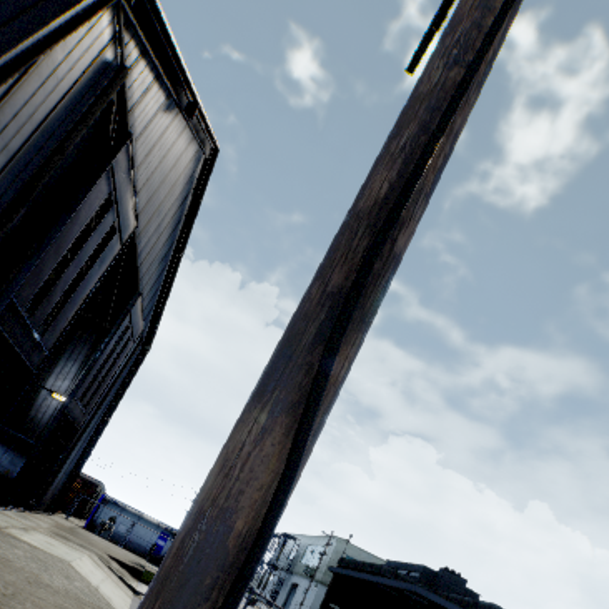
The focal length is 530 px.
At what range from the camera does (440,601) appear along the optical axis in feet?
90.9

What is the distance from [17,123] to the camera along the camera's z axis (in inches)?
408

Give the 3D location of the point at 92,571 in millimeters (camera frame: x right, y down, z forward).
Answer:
(-6915, 8709, 15909)

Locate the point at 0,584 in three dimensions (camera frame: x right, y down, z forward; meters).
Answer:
(-5.10, 4.70, 8.11)

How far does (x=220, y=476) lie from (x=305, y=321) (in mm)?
464

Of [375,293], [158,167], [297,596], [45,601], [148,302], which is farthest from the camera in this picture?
[297,596]

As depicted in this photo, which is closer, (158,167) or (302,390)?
(302,390)

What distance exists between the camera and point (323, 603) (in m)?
42.1

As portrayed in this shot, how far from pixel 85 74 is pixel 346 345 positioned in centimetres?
1242

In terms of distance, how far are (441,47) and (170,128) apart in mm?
17732

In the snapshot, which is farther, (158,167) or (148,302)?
(148,302)

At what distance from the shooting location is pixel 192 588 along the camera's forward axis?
107 cm

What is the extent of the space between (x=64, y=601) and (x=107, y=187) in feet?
34.8

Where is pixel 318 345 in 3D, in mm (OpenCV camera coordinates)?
(35, 116, 1381)

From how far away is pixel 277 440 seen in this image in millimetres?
1252

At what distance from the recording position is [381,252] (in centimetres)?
151

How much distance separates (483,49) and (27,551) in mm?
14904

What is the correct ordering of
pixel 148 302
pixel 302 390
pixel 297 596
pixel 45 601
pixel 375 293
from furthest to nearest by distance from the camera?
1. pixel 297 596
2. pixel 148 302
3. pixel 45 601
4. pixel 375 293
5. pixel 302 390

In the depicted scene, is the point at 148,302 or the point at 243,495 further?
the point at 148,302

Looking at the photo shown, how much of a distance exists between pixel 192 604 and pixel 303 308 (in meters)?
0.79

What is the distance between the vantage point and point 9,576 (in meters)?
8.97

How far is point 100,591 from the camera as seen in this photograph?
14.3m

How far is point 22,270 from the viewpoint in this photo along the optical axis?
1276 cm
